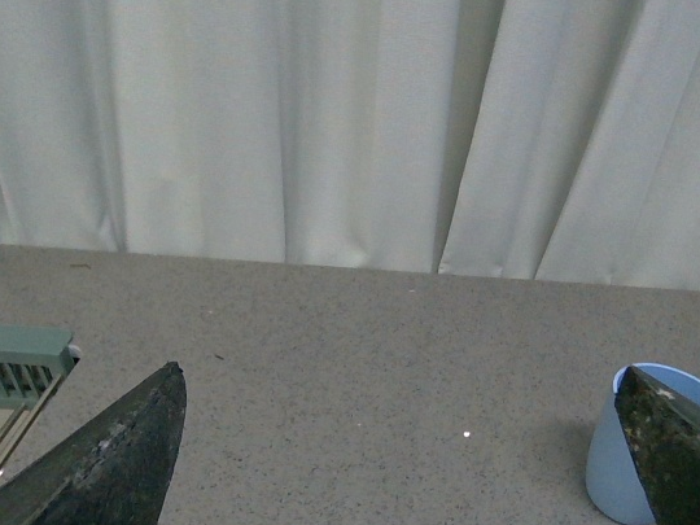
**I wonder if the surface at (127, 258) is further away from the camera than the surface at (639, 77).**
yes

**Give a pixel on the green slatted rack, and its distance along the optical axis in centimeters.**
(0, 364), 49cm

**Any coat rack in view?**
no

